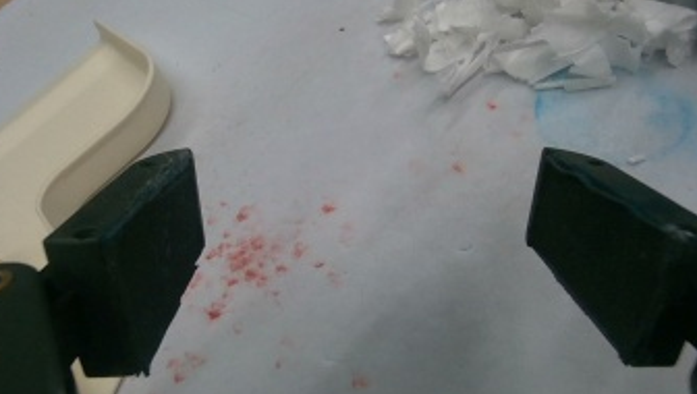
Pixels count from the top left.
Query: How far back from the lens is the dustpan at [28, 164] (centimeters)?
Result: approx. 20.9 cm
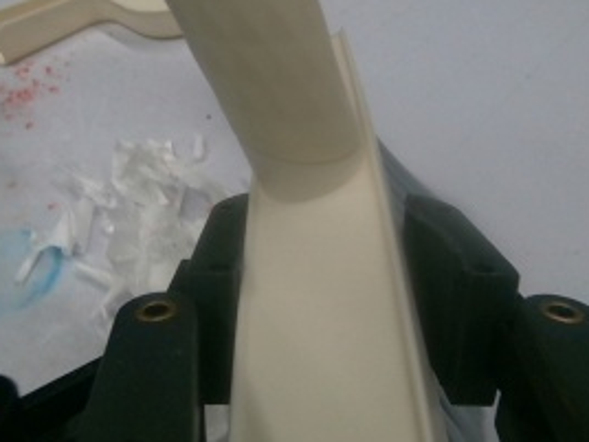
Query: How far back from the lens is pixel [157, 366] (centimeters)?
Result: approx. 6.0 cm
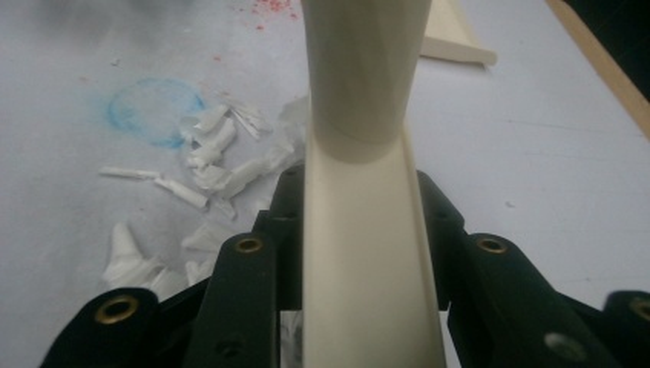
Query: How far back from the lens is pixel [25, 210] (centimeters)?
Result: approx. 13.1 cm
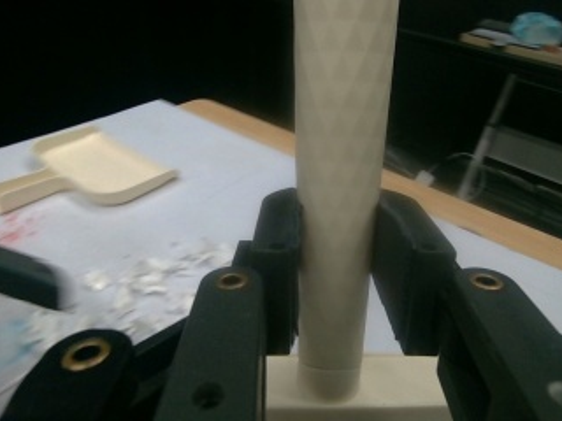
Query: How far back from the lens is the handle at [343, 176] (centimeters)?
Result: approx. 8.9 cm
